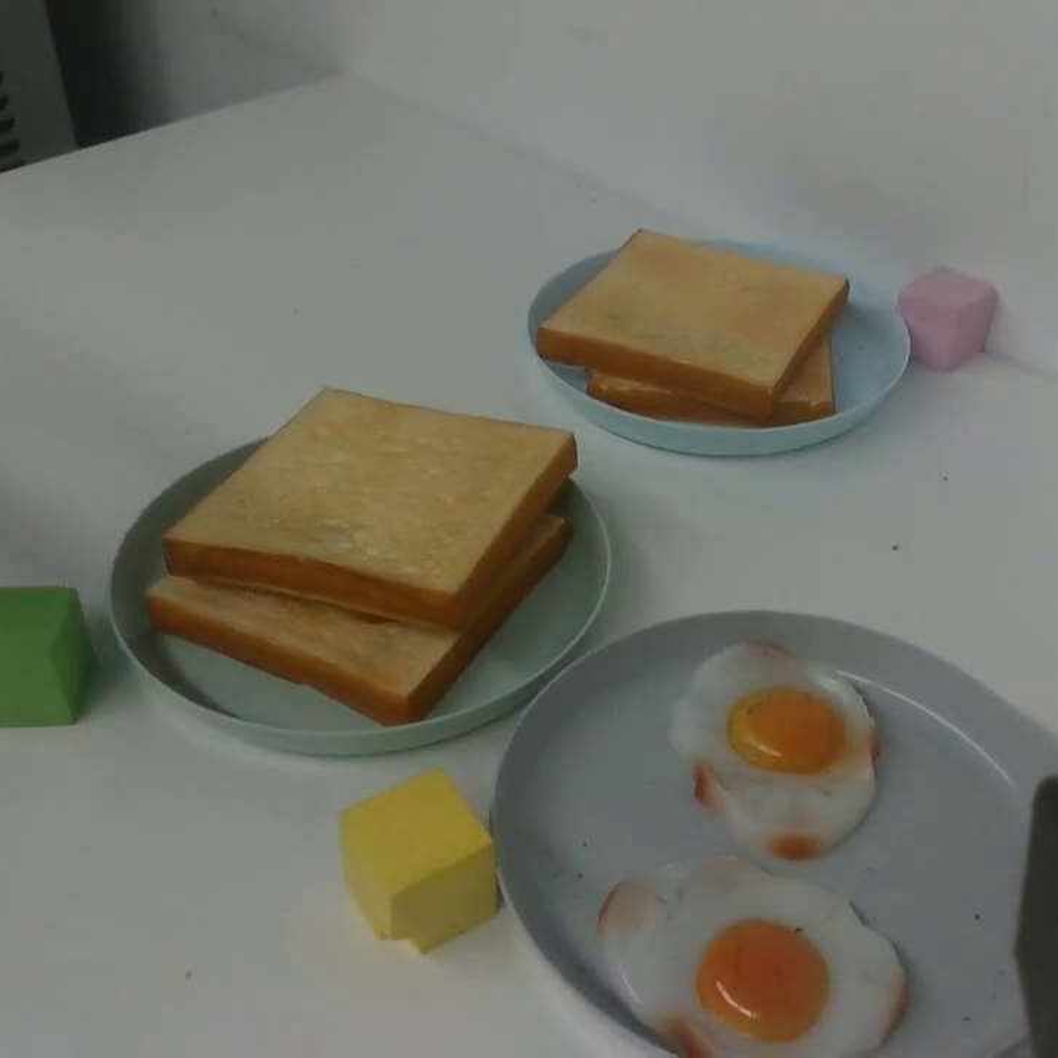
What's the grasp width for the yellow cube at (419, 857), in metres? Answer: 0.046 m.
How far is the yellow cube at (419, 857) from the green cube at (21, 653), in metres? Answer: 0.163 m.
